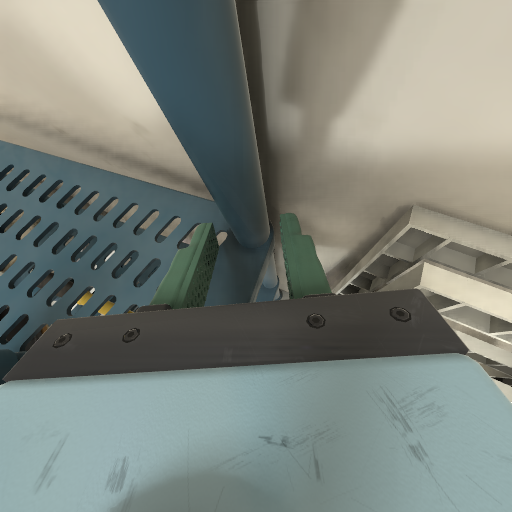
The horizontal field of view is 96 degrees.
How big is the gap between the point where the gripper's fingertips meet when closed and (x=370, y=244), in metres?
0.093

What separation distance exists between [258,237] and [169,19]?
0.120m

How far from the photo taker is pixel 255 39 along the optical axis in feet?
0.243

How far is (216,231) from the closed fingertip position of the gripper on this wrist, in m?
0.040

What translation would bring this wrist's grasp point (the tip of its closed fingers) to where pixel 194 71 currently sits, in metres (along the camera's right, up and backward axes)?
(-0.008, 0.024, 0.101)

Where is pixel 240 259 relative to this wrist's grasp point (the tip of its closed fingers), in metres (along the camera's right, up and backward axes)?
(-0.007, -0.019, -0.021)

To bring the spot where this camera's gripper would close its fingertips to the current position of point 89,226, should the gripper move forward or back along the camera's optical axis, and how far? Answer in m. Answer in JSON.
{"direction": "forward", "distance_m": 0.045}

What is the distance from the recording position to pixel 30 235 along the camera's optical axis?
0.660 ft

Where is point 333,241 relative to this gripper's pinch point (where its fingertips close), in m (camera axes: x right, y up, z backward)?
(0.071, -0.004, -0.043)

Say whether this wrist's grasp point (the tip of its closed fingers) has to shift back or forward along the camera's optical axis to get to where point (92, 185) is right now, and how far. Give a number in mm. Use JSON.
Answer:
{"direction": "forward", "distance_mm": 56}

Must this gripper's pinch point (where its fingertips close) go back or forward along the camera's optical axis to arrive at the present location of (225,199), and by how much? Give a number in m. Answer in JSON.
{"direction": "back", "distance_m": 0.048}

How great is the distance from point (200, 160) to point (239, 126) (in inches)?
0.72

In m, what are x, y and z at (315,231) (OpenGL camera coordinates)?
(0.050, 0.021, -0.192)

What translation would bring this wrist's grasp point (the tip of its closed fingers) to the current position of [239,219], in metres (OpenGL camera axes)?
(-0.004, 0.004, 0.028)

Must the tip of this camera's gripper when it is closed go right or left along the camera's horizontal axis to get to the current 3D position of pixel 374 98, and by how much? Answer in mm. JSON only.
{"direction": "right", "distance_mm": 44}

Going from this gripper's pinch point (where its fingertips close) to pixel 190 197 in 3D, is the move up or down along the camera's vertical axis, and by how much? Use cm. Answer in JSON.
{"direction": "up", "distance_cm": 3.3}

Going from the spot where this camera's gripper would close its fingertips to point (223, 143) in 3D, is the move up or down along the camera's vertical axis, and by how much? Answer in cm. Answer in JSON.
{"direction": "up", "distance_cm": 1.9}

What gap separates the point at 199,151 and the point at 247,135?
1.7 centimetres

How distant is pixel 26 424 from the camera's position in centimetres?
4.7

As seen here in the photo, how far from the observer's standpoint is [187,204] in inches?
7.52
